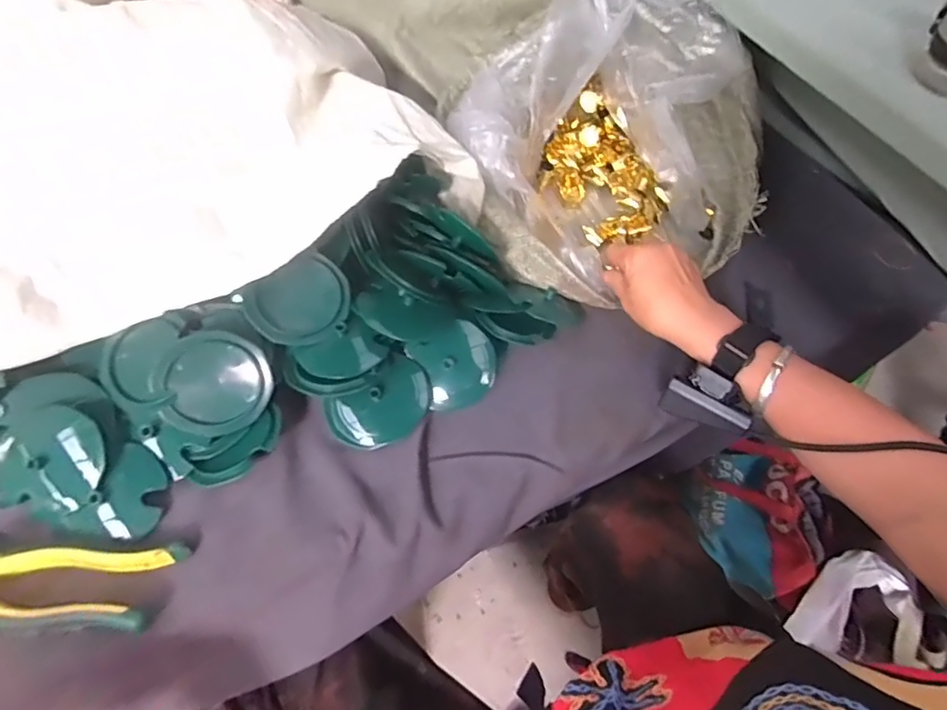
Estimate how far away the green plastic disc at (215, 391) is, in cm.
41.7
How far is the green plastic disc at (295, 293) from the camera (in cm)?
44.5
